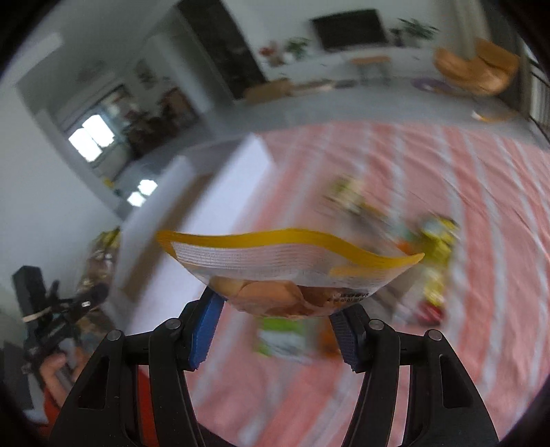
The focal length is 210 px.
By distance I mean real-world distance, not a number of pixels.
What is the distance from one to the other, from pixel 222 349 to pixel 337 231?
10.10 inches

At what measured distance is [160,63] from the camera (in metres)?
2.680

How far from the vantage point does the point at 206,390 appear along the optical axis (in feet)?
0.797

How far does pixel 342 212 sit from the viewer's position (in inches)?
13.30

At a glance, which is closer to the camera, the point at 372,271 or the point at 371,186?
the point at 372,271

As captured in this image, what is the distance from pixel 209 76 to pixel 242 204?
364.8 centimetres

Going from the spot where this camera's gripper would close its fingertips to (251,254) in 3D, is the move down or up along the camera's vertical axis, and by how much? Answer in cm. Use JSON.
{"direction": "up", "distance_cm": 2.8}

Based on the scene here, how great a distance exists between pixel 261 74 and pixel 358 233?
314.8cm

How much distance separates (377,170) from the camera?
0.362 metres

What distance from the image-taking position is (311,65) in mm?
2040

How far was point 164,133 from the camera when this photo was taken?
356.6cm

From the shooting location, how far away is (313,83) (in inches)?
85.24

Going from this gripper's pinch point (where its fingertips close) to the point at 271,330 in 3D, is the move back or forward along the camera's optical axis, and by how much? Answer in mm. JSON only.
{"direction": "forward", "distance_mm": 140}

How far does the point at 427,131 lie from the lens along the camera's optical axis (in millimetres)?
363

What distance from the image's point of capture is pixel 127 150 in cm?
357.8

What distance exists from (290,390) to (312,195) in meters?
0.329

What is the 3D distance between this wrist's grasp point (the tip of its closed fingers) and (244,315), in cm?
20.3

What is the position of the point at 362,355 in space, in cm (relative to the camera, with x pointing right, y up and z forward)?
(3.4, -4.7, 6.3)

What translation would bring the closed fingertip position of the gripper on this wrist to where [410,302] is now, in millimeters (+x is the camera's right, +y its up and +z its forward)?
(167, -54, 76)

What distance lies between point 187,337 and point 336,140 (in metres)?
0.513

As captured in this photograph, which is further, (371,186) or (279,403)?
(371,186)

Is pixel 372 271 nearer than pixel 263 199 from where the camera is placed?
Yes

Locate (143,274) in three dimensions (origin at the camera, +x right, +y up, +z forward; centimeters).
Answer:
(-33.0, -11.7, 46.4)

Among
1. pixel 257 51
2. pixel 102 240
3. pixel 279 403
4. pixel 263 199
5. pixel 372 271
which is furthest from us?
pixel 257 51

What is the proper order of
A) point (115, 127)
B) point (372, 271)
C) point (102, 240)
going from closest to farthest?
point (372, 271), point (102, 240), point (115, 127)

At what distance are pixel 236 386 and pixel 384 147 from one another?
1.702 ft

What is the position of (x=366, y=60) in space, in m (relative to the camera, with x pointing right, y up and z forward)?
(1.022, 1.819, 1.573)
